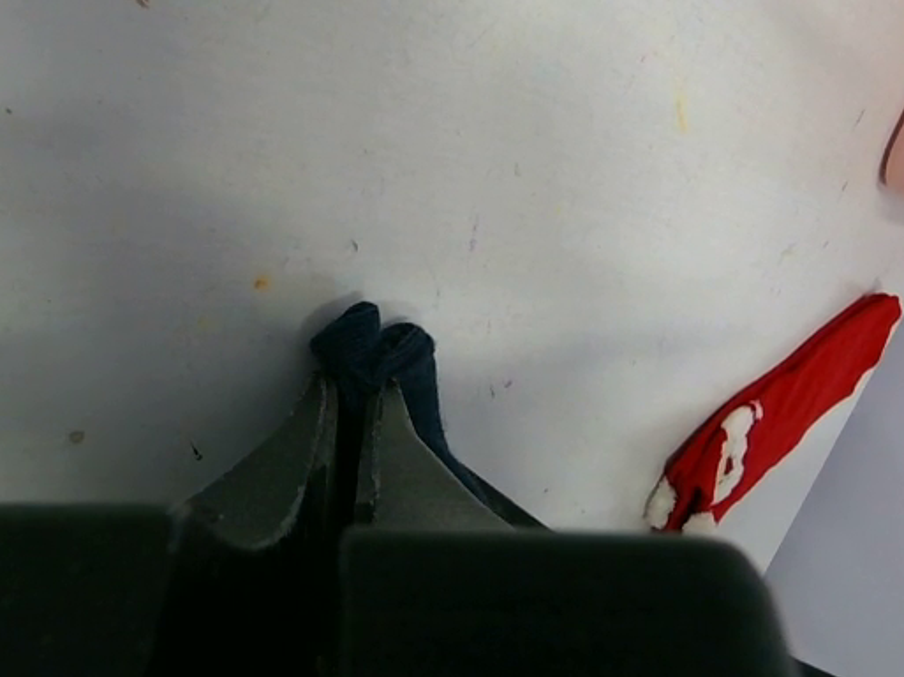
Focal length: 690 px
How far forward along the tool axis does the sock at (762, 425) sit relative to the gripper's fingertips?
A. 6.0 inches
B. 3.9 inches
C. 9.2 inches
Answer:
B. 3.9 inches
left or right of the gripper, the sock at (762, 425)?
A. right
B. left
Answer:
A. right
